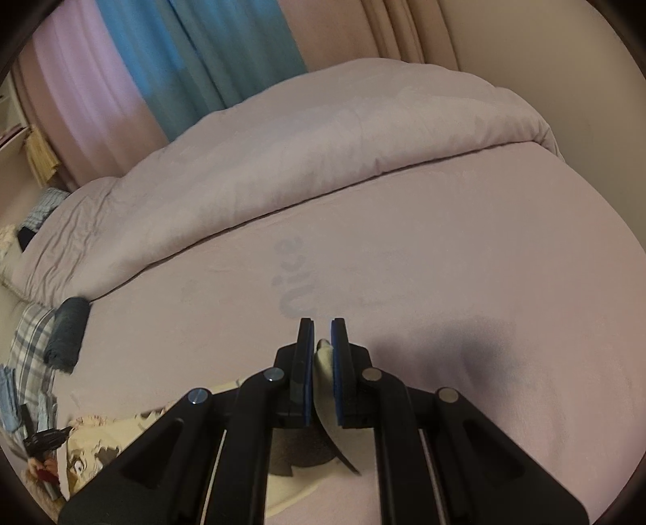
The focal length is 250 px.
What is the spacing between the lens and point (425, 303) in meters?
0.201

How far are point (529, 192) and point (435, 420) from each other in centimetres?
30.3

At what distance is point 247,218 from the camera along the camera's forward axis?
1.240 feet

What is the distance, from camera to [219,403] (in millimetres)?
71

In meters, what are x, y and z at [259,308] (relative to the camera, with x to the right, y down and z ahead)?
(-0.071, 0.048, 0.267)

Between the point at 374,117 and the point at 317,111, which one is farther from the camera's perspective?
the point at 317,111

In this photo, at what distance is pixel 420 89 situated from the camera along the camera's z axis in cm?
31.8

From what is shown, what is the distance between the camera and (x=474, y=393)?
140mm

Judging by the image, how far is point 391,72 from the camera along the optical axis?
1.509 feet

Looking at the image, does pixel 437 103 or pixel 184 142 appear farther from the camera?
pixel 184 142

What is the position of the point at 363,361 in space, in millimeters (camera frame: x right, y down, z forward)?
(16, 38, 94)

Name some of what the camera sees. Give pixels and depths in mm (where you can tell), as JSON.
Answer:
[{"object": "folded duvet", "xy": [323, 141], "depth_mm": 322}, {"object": "pinkish-grey sheet", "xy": [444, 283], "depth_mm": 205}, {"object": "rolled dark garment", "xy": [67, 335]}]

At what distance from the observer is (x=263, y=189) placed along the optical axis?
1.153 ft

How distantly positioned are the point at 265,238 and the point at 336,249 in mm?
115

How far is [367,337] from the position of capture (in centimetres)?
20.3

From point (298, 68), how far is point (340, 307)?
1.049 meters

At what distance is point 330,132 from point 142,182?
32.22 inches

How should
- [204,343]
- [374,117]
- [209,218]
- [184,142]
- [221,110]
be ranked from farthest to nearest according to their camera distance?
[221,110], [184,142], [209,218], [374,117], [204,343]
